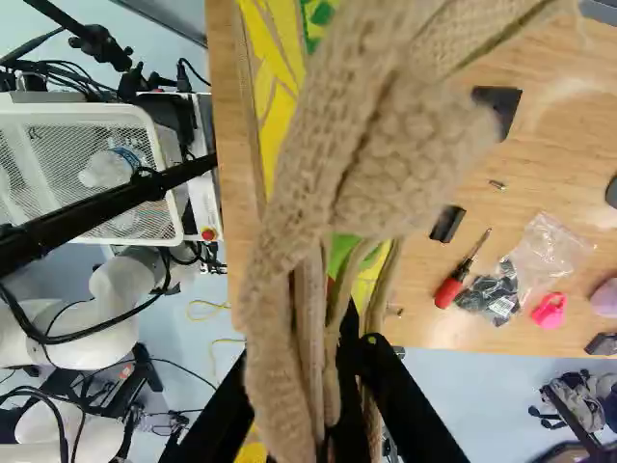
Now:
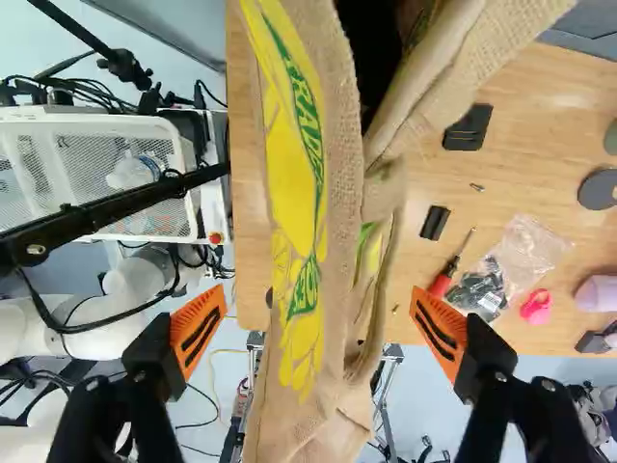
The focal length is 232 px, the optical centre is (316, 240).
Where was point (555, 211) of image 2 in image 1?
[580, 211]
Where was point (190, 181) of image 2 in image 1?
[169, 180]
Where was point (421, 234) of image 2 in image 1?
[432, 236]
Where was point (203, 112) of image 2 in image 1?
[188, 95]
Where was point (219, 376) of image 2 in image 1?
[219, 365]
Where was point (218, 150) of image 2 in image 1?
[206, 139]
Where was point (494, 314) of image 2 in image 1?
[504, 319]
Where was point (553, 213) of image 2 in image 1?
[578, 213]
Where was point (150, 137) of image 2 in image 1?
[128, 126]
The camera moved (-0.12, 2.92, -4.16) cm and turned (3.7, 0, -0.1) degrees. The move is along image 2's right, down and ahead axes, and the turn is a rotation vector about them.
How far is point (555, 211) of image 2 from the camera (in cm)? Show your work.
Match in image 1: (580, 211)
Lens distortion: too large to triangulate
Estimated depth ≈ 41.1 cm
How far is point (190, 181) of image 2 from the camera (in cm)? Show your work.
Match in image 1: (169, 180)
Lens distortion: small
Corrected for the turn = (169, 180) rotated by (-3.7, 0, 0.1) degrees = (171, 195)
Disparity in x = 171 − 190 = -19 px
Pixels from centre = 171 − 316 = -145 px
Depth = (focal length × move right − pixels from centre × move ahead) ÷ disparity = (232 × (-0.12) − (-145) × (-4.16)) ÷ (-19) = (-27.84 − 603.2) ÷ (-19) = -631.04 ÷ (-19) = 33.2 cm
